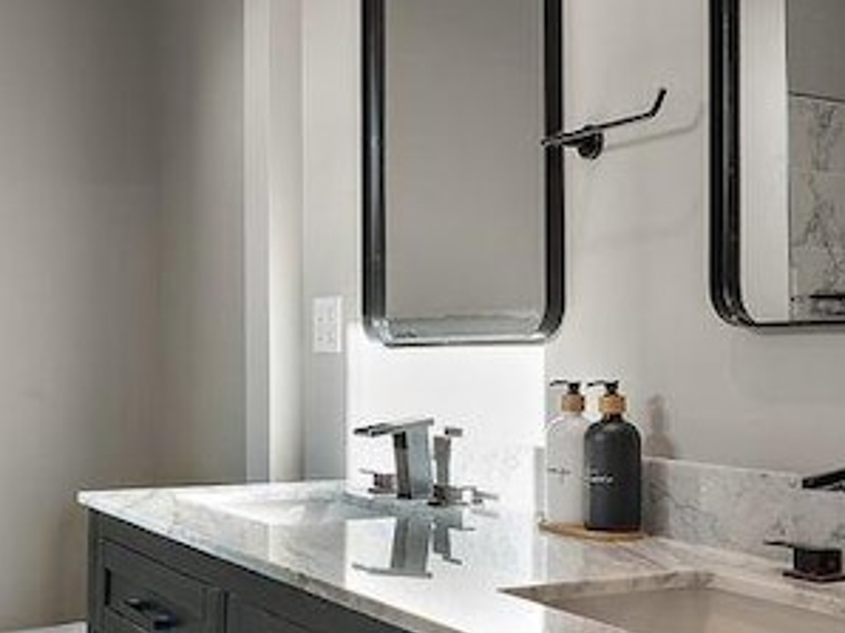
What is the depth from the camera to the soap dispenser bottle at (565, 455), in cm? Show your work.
Opposite edges: (568, 382), (560, 530)
Actual size parallel to the image plane ≈ 20.6 cm
Size in pixels = √((568 − 560)² + (530 − 382)²) = 148 px
Focal length ≈ 1300 px
Depth = focal length × actual size / size in pixels = 1300 × 20.6 / 148 = 180.9 cm
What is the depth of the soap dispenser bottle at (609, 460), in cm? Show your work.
Opposite edges: (613, 384), (613, 536)
Actual size parallel to the image plane ≈ 20.3 cm
Size in pixels = 536 − 384 = 152 px
Depth = focal length × actual size / size in pixels = 1300 × 20.3 / 152 = 173.6 cm
